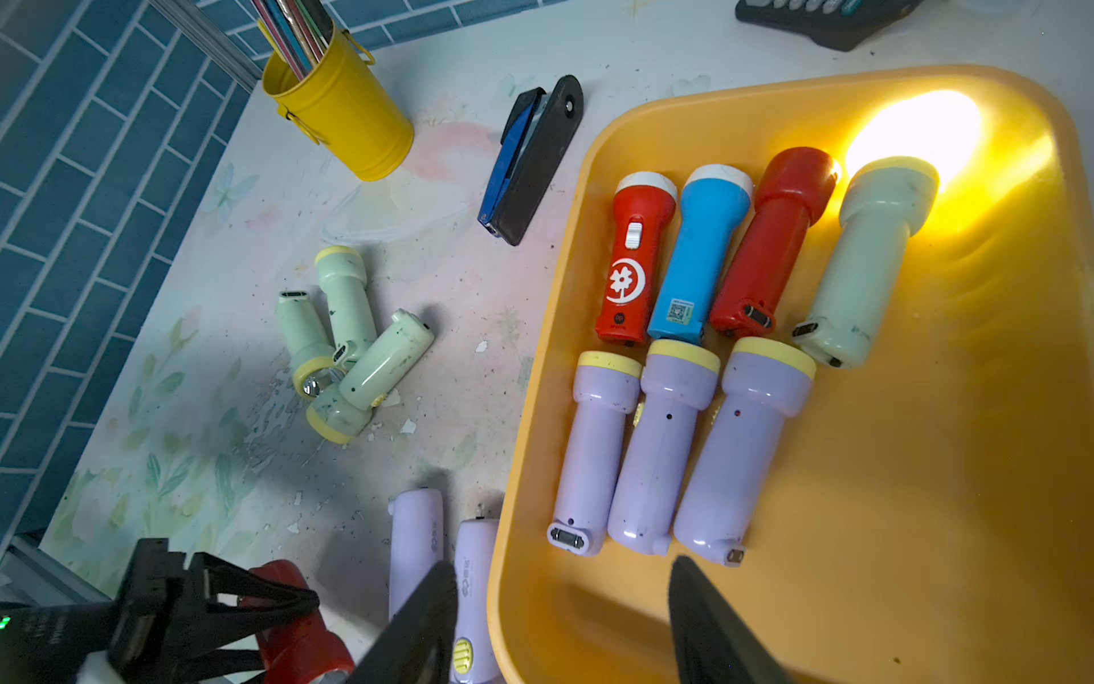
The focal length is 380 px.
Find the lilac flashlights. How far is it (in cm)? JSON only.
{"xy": [414, 538], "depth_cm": 27.7}
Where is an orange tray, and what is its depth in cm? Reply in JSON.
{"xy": [917, 474], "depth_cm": 21.7}
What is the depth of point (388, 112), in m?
0.437
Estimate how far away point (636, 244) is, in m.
0.283
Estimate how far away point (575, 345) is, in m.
0.273
